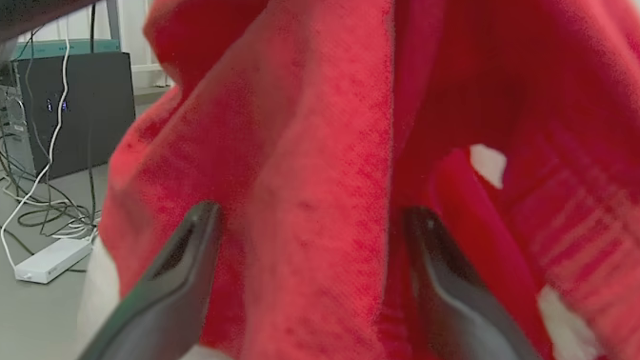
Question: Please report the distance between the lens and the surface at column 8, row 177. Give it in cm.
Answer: It's about 179.4 cm away.

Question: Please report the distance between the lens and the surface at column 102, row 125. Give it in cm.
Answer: It's about 201.7 cm away.

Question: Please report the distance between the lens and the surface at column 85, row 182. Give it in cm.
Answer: It's about 178.2 cm away.

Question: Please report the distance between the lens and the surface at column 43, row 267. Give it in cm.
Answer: It's about 114.4 cm away.

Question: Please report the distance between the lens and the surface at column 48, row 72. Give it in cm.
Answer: It's about 171.3 cm away.

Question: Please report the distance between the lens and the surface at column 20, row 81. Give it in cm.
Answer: It's about 162.5 cm away.

